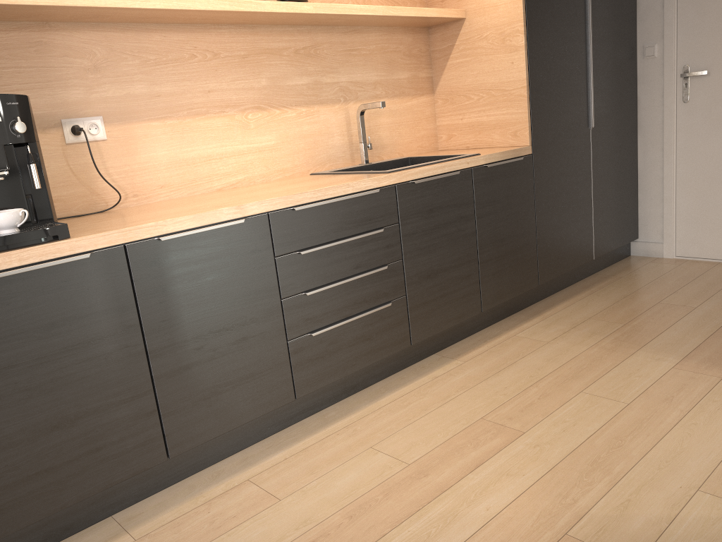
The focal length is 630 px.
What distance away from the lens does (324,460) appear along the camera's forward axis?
206 cm

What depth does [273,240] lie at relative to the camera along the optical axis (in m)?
2.13

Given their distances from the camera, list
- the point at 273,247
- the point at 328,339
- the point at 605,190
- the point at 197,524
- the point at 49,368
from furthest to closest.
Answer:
1. the point at 605,190
2. the point at 328,339
3. the point at 273,247
4. the point at 197,524
5. the point at 49,368

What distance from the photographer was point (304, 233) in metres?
2.22

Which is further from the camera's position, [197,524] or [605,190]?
[605,190]

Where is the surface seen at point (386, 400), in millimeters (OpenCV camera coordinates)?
(98, 506, 2446)

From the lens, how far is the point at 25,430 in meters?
1.66

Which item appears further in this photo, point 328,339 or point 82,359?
point 328,339

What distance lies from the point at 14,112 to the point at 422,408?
1635 millimetres

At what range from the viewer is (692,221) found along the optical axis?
3818 mm

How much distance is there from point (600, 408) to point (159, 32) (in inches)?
84.3

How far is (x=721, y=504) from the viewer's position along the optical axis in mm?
1631

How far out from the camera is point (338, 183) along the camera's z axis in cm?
237

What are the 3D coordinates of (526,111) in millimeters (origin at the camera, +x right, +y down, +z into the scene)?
(818, -790, 3095)

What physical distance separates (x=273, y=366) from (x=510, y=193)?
1.52 meters

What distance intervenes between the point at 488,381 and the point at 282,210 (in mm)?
1079

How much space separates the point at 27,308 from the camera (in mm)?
1632

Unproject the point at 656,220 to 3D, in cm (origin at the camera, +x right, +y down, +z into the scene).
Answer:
(188, -32, 398)

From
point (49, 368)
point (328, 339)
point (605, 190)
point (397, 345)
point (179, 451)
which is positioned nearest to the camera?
point (49, 368)

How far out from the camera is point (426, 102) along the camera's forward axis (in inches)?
136

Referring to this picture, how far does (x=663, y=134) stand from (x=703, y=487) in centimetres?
271

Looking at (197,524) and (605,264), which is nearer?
(197,524)

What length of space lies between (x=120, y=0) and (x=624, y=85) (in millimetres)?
2916
